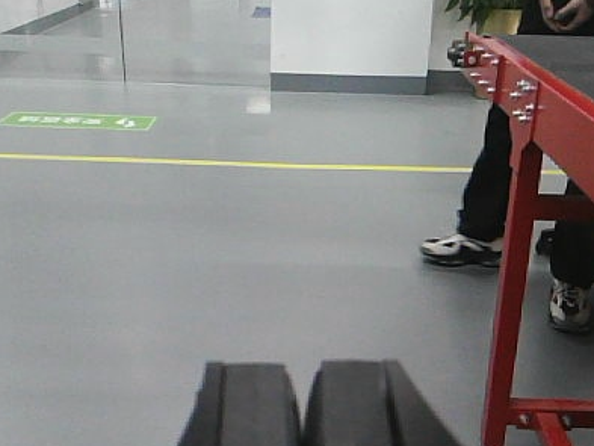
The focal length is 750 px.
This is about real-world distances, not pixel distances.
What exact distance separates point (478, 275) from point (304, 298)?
21.64 inches

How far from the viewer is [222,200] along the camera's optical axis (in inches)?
108.96

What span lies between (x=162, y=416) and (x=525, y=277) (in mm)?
795

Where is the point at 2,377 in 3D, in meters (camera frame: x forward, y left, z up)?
(1.703, 0.660, -0.346)

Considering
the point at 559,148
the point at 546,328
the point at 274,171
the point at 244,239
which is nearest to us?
the point at 559,148

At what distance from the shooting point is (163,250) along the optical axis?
2.35 metres

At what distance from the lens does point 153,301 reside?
2.05m

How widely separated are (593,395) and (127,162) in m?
2.10

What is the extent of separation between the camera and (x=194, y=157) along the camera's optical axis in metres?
3.23

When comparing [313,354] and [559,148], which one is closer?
[559,148]

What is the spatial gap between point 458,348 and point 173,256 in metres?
0.92

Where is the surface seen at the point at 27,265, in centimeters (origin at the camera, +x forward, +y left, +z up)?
(222.6, 79.0, -12.5)

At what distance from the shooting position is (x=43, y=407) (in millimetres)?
1609

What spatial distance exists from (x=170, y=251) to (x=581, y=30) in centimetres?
133.6

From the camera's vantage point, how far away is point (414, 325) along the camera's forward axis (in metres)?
1.97

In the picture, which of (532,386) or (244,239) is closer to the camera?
(532,386)

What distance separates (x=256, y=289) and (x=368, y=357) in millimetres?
444

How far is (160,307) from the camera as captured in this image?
6.600ft

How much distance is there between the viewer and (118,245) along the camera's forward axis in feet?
7.77

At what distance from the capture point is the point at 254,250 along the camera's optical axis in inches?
93.47

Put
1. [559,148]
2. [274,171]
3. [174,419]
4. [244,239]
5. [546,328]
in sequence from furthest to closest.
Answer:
[274,171]
[244,239]
[546,328]
[174,419]
[559,148]

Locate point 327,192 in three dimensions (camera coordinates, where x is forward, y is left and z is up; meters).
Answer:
(2.867, -0.118, 0.115)

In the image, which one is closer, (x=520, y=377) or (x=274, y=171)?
(x=520, y=377)
